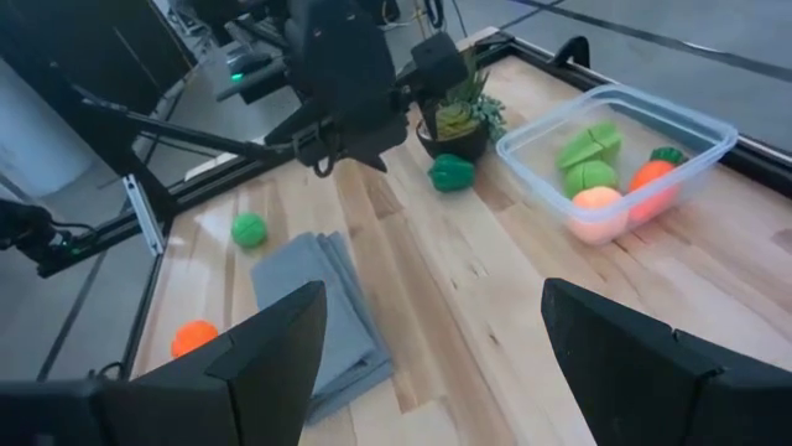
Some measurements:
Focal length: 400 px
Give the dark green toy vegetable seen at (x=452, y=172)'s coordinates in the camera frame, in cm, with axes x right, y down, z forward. (6.9, -6.6, 51.5)
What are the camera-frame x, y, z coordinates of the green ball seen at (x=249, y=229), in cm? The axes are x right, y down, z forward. (-21.8, 0.8, 58.8)
